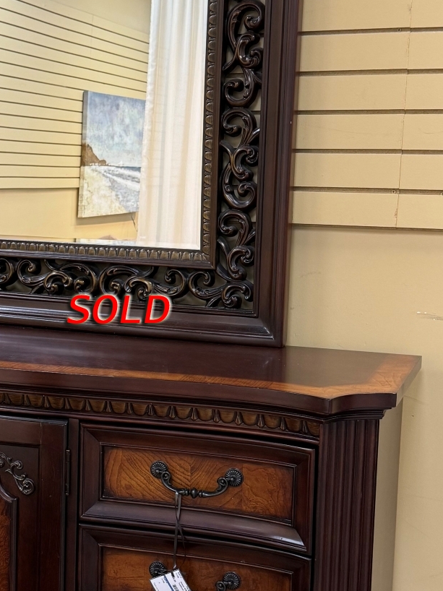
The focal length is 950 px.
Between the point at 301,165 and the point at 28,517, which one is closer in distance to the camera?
the point at 28,517

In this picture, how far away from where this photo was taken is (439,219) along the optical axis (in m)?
2.07

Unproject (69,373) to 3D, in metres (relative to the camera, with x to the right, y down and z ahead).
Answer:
(-0.28, 0.14, 1.71)

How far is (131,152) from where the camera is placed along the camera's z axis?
2.11m

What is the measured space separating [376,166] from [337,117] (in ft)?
0.45

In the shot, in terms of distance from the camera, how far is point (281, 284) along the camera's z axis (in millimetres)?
2096

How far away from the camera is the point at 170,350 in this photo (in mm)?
2022

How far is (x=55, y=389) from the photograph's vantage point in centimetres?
171

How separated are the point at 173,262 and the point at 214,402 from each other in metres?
0.54

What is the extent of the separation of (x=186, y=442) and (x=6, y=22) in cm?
110

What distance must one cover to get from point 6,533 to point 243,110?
1024 millimetres

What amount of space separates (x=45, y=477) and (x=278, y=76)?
979mm

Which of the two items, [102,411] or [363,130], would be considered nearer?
[102,411]

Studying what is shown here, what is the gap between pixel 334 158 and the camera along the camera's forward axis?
6.96ft

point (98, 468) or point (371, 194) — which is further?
point (371, 194)

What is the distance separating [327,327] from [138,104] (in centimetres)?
65

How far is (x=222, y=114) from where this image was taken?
2.09m

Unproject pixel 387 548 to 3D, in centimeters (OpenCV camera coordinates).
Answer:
(35, 54, 205)

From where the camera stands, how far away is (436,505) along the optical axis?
2139 millimetres

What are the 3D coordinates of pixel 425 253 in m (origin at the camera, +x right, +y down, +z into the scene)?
(0.43, -0.09, 2.10)

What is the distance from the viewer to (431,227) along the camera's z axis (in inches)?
81.9
